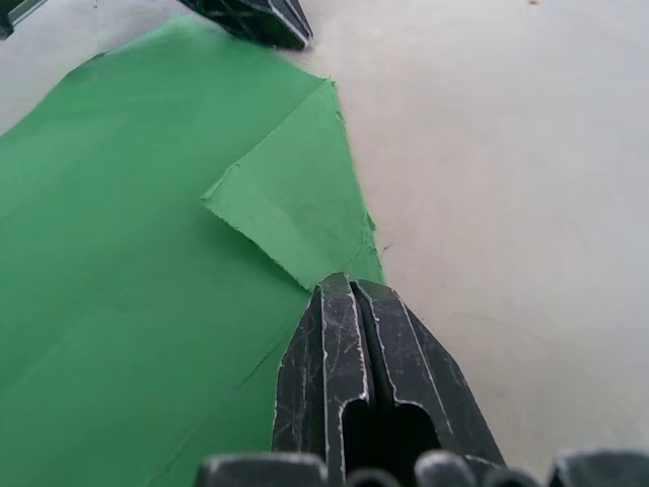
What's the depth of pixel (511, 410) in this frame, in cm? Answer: 9.1 centimeters
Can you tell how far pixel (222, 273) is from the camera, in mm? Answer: 114 millimeters
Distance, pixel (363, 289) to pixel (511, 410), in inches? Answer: 1.9 inches
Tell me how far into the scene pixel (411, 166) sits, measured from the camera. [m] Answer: 0.131 meters
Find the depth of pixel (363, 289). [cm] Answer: 8.1 centimeters
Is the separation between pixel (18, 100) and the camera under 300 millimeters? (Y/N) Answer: Y
